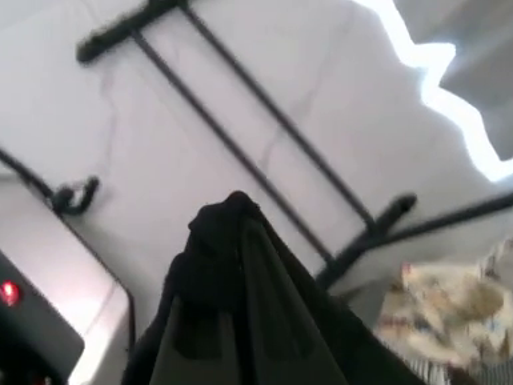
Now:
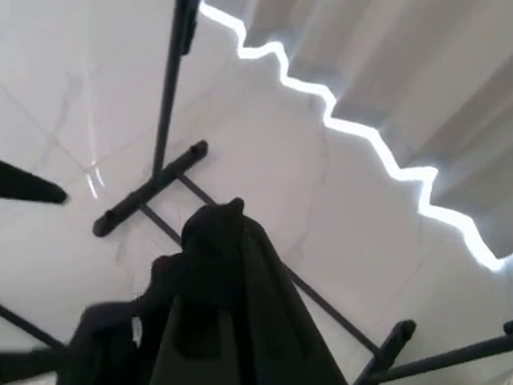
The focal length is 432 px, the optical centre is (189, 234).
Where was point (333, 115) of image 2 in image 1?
out of view
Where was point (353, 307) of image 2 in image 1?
[353, 174]
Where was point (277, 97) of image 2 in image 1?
out of view
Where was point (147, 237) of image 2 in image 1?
[138, 72]
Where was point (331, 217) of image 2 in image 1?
[345, 75]
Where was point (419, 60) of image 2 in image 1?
out of view
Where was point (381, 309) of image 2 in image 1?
[381, 181]
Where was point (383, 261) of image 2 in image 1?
[394, 130]
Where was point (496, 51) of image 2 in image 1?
out of view
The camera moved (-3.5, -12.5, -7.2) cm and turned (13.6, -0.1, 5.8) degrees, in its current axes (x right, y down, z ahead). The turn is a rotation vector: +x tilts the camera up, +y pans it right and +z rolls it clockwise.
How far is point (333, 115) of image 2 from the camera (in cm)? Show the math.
Same point in image 1: out of view, so can't triangulate
Depth by eye ≈ 130.4 cm
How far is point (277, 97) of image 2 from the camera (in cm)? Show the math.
Same point in image 1: out of view, so can't triangulate
Depth by eye ≈ 133.9 cm
